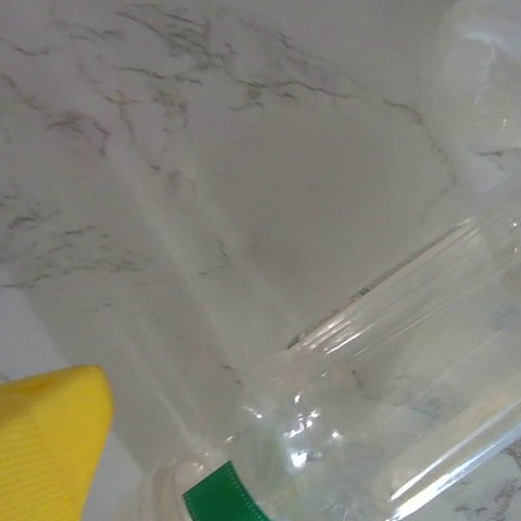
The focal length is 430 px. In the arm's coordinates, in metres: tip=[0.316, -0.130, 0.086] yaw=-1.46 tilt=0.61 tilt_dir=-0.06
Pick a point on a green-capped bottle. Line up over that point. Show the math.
Green-capped bottle: at (408, 369)
Spot straight below the gripper: (302, 348)
Offset right in the picture ≈ 0.043 m
Offset up in the picture ≈ -0.008 m
Picture right, in the arm's axes = (cos(yaw), sin(yaw)) = (cos(-1.46), sin(-1.46)) = (0.111, -0.994)
Picture up, in the arm's axes = (-sin(yaw), cos(yaw)) = (0.994, 0.111)
Move = offset right × picture right + offset up × picture up = 0.043 × (0.111, -0.994) + (-0.008) × (0.994, 0.111) = (-0.003, -0.044) m
Target = tip + move = (0.316, -0.130) + (-0.003, -0.044) = (0.313, -0.174) m
Length of the move = √((-0.003)² + (-0.044)²) = 0.044 m
Lined up to begin with (within 0.02 m)? 0.044 ≥ 0.02, so no
